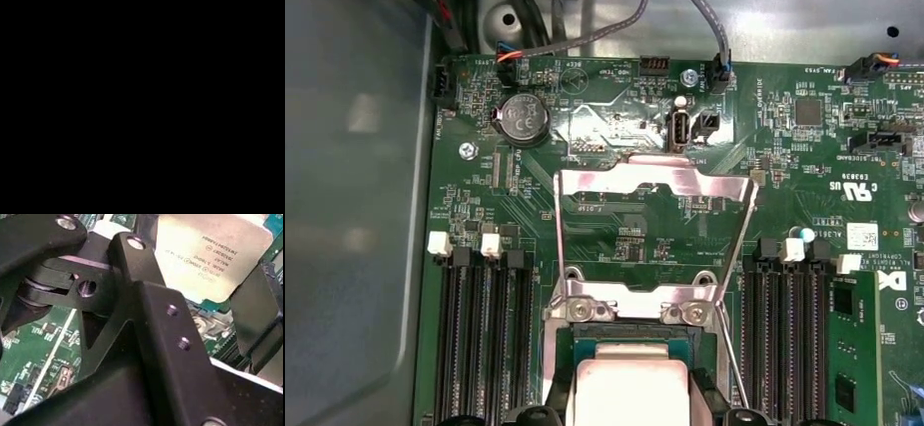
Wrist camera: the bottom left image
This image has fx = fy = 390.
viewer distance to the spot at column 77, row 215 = 148 mm.
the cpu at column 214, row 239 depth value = 143 mm.
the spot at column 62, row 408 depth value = 65 mm.
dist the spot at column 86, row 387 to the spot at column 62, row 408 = 7 mm.
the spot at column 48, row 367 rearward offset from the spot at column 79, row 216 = 64 mm.
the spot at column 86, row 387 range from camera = 70 mm.
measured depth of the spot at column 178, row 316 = 85 mm.
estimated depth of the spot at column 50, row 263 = 101 mm.
